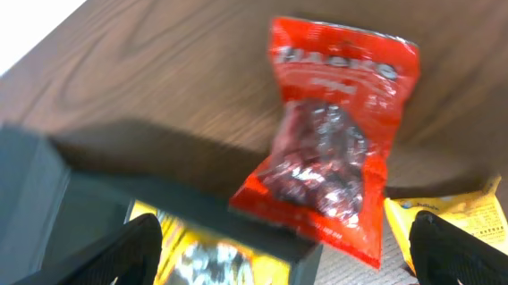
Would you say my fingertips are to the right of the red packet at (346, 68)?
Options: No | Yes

No

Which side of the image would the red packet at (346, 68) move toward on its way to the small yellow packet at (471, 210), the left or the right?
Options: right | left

right

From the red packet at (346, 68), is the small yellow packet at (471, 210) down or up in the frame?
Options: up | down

down

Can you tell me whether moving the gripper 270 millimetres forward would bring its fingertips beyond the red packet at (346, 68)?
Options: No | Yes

Yes

